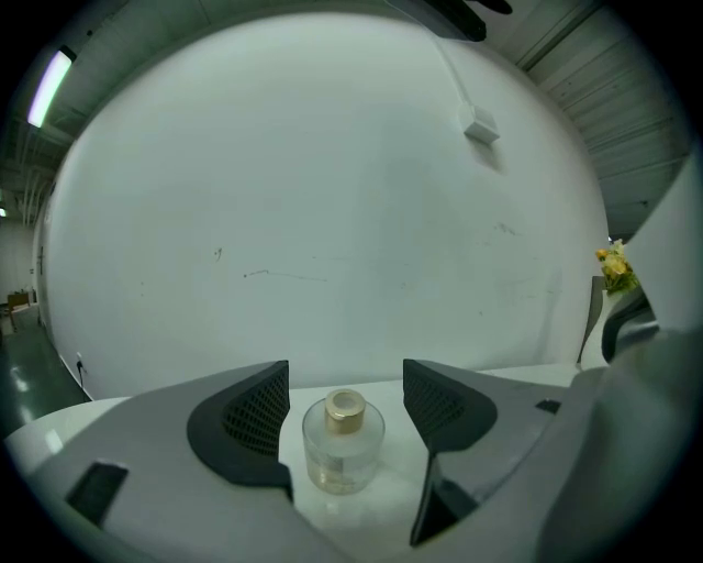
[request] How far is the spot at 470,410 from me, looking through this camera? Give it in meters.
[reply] About 0.043 m.
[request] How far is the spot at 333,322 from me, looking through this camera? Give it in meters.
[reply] About 0.256 m.
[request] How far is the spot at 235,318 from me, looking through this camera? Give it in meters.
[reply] About 0.240 m.
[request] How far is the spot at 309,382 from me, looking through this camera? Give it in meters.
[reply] About 0.257 m.
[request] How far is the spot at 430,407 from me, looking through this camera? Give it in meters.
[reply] About 0.064 m.
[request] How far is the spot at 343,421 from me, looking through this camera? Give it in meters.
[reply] About 0.099 m.
